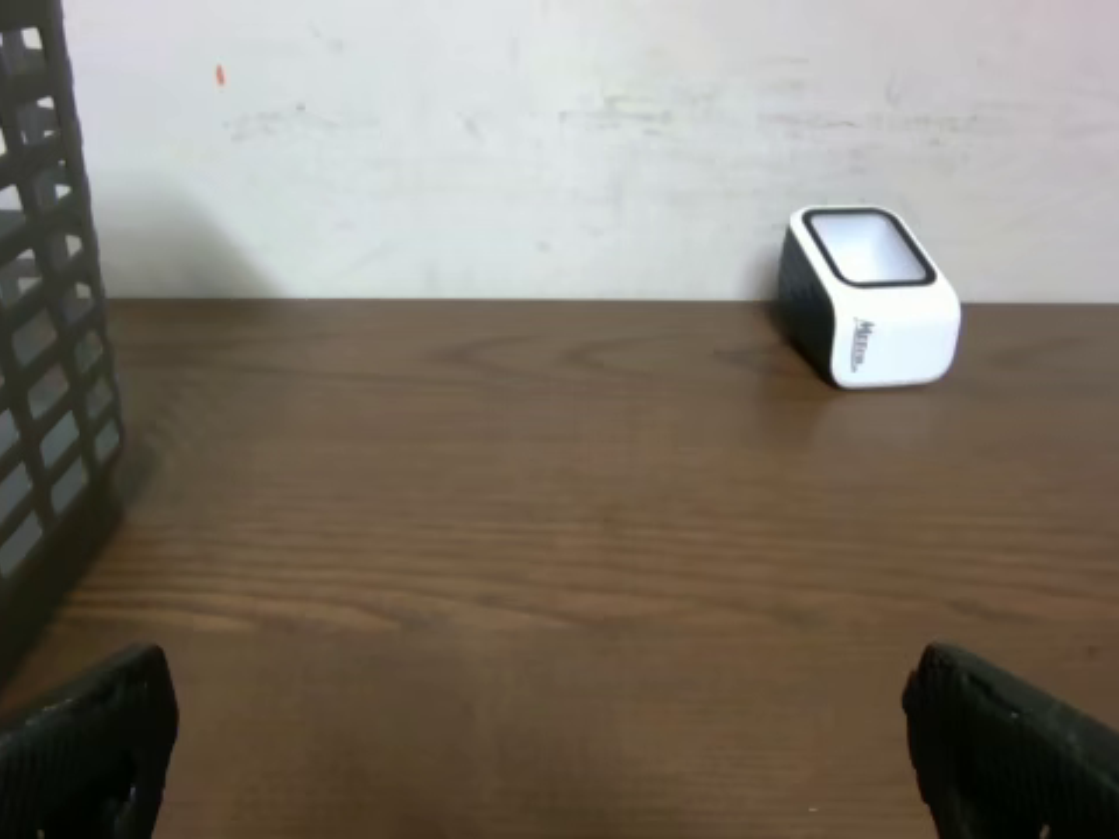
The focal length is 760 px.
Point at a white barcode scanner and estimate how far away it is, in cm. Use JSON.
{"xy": [868, 301], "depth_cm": 47.4}
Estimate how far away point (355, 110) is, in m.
0.543
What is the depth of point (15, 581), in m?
0.280
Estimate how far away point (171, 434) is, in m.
0.442
